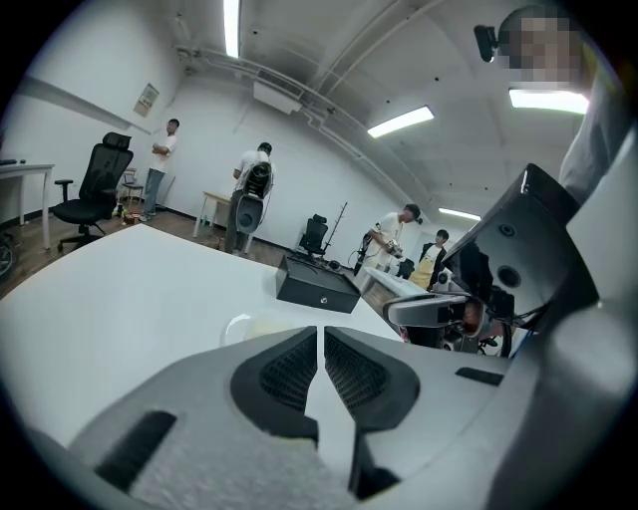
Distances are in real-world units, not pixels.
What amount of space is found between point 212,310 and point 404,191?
4.80m

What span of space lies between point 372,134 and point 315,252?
2.52 meters

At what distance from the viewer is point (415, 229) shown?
4860mm

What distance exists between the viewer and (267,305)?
32.5 cm

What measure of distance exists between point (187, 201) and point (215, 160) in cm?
99.5

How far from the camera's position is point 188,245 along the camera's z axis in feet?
1.24

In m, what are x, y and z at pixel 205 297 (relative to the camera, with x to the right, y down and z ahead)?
(-0.224, 0.085, 0.250)

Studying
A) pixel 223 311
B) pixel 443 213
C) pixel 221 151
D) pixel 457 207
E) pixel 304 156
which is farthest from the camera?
pixel 443 213

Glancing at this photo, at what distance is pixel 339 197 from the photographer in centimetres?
355.8

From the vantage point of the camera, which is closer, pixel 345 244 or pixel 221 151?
pixel 221 151

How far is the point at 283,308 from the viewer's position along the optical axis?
341mm

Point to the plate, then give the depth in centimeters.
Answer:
(245, 325), 24.2 centimeters

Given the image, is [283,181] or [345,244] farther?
[345,244]

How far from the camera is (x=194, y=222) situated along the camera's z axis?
2.46 meters

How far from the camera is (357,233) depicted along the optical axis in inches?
160.77

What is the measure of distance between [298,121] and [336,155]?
45.85 inches

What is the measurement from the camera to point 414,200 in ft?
13.25

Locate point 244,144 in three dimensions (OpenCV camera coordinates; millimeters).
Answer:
(-1496, -2198, 2442)
